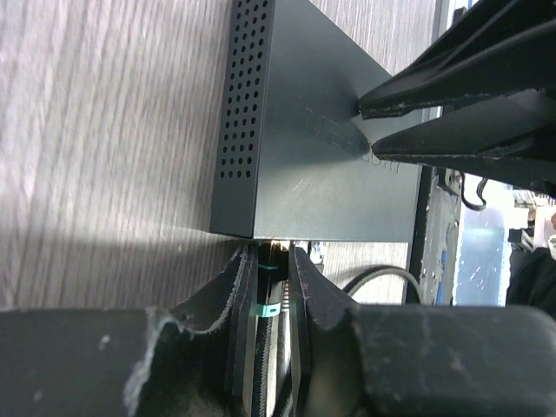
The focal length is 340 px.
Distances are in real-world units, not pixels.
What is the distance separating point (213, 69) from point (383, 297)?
21.5 cm

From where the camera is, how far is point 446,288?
391 millimetres

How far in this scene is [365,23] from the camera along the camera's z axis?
0.23 m

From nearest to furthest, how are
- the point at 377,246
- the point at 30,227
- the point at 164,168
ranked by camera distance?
the point at 30,227 → the point at 164,168 → the point at 377,246

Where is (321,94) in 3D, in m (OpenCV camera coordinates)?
(0.018, -0.048, 0.142)

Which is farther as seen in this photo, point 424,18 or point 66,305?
point 424,18

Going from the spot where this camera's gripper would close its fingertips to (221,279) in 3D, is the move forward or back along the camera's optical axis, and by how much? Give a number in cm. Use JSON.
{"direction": "back", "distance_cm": 4.8}

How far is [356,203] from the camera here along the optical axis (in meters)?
0.18

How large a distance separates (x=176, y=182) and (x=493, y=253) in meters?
0.63

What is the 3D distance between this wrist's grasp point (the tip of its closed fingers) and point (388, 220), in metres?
0.09

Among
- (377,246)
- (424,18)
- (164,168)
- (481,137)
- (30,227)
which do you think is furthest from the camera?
(424,18)

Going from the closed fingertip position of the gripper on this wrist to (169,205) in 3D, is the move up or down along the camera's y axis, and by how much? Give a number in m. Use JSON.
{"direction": "up", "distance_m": 0.020}

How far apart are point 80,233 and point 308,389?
0.264 ft

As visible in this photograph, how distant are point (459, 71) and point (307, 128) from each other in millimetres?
58

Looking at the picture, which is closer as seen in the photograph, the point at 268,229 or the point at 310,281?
the point at 310,281

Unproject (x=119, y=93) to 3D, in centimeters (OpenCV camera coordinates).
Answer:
(-5.1, -3.8, 10.9)

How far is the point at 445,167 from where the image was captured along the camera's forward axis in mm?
152

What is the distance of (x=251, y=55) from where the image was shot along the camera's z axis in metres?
0.12

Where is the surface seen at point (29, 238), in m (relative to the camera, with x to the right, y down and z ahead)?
(-0.068, 0.008, 0.093)

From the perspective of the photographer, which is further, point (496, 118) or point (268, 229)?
point (496, 118)

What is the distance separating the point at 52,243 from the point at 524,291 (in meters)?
1.01

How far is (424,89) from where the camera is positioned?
137mm

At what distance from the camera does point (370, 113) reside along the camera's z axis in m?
0.16

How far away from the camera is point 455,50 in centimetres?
14.0

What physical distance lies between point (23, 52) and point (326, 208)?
0.12 meters

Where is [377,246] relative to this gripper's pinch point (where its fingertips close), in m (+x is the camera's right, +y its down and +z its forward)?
(0.078, 0.009, 0.108)

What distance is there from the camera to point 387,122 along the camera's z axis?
19.6 centimetres
